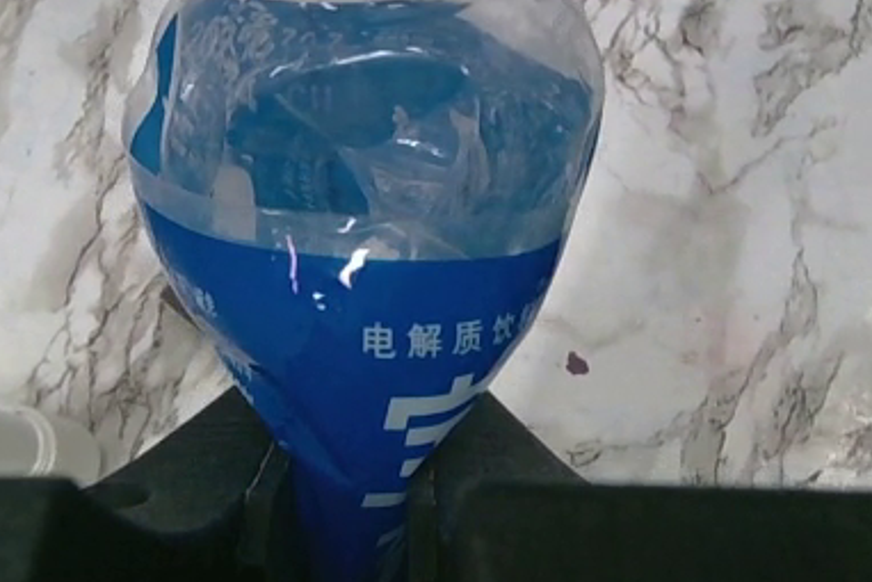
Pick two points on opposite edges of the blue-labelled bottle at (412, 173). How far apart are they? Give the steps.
Actual span ≈ 4.4 cm
Endpoints: (133, 173), (585, 173)
Span in pixels = 585 - 133 = 452 px
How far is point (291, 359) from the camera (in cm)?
8.0
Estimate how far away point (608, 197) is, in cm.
36.3
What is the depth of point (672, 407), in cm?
32.9
